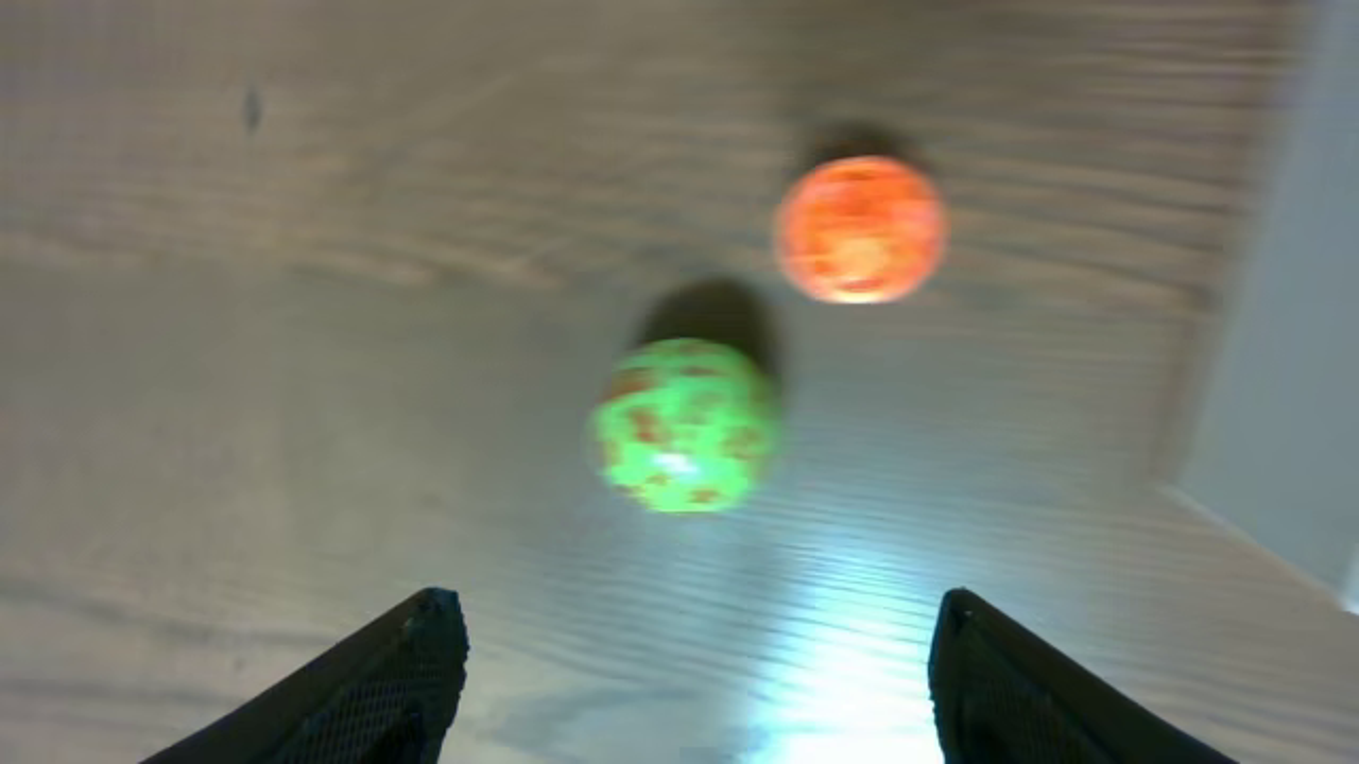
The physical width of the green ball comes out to 62mm.
